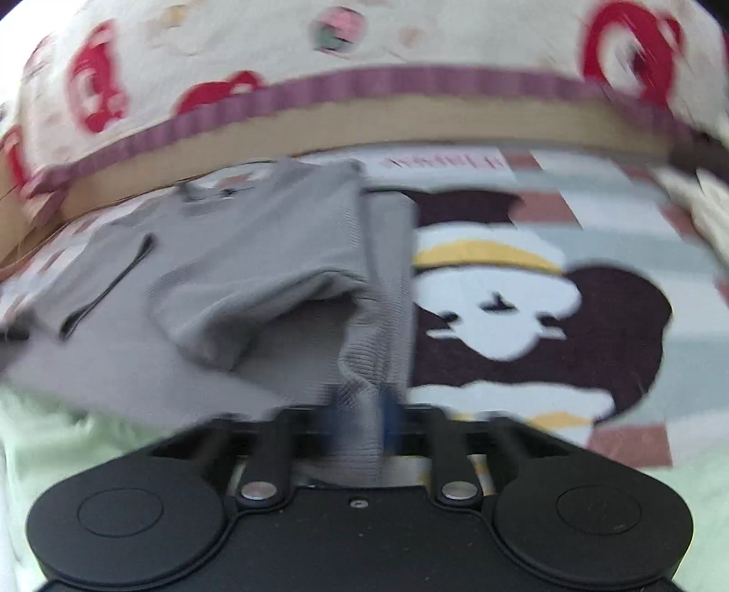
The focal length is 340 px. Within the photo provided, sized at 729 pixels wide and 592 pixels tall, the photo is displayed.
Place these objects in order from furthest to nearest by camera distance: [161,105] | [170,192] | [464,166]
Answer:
1. [170,192]
2. [161,105]
3. [464,166]

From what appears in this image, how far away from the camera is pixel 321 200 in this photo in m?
0.306

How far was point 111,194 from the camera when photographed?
610 millimetres

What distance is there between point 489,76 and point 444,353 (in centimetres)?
40.5

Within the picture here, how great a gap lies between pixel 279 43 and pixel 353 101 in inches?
5.91

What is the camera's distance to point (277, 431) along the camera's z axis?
0.080m

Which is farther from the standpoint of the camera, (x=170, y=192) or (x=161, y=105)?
(x=170, y=192)

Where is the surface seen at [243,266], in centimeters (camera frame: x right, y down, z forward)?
(-9.2, -4.0, 26.2)

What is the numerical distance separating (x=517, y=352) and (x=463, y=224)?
14.5 cm

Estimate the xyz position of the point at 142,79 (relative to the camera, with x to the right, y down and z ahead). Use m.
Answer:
(-0.393, -0.431, 0.408)

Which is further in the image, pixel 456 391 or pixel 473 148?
pixel 473 148

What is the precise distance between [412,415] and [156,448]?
0.237ft

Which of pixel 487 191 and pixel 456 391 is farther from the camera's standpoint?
pixel 487 191

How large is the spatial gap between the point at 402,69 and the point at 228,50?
272mm

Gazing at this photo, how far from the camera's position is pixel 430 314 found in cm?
21.8

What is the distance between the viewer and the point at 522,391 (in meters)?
0.166

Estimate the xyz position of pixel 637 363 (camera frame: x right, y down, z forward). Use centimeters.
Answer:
(17.1, 2.9, 15.4)

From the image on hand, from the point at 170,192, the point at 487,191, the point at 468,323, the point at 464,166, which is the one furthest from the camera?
the point at 170,192

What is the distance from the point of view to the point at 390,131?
45.2 cm

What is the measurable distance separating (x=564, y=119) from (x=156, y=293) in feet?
1.828

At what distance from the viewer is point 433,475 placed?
0.200ft

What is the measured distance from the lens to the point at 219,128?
48.0cm

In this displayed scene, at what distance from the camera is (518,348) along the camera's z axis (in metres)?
0.185
